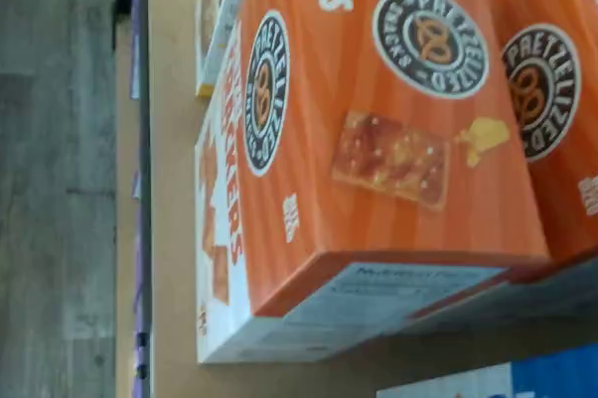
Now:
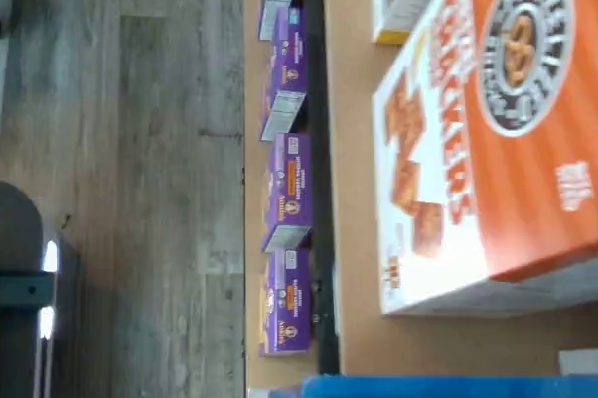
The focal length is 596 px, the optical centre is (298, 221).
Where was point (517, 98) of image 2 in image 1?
[262, 140]
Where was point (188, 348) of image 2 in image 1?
out of view
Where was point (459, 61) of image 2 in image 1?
[234, 108]
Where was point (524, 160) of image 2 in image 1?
[267, 197]
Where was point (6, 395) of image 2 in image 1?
out of view
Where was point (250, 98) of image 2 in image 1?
[123, 156]
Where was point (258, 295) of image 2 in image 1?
[127, 359]
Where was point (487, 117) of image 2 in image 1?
[248, 159]
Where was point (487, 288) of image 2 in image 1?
[260, 325]
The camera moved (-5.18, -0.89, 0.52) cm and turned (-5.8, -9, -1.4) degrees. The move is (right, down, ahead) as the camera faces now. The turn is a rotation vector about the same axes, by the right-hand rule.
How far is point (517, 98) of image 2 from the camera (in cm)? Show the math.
In image 1: (262, 140)
Lens distortion: small
Without the rotation = (262, 140) rotated by (5.8, 9, 1.4) degrees = (359, 77)
Disparity in x = 359 - 517 = -158 px
Pixels from centre = 359 - 298 = 61 px
Depth = (focal length × move right - pixels from centre × move ahead) / disparity = (596 × (-5.18) - 61 × 0.52) / (-158) = (-3087.28 - 31.72) / (-158) = -3119 / (-158) = 19.7 cm
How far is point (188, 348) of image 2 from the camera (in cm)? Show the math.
In image 1: out of view, so can't triangulate
Estimated depth ≈ 101.4 cm
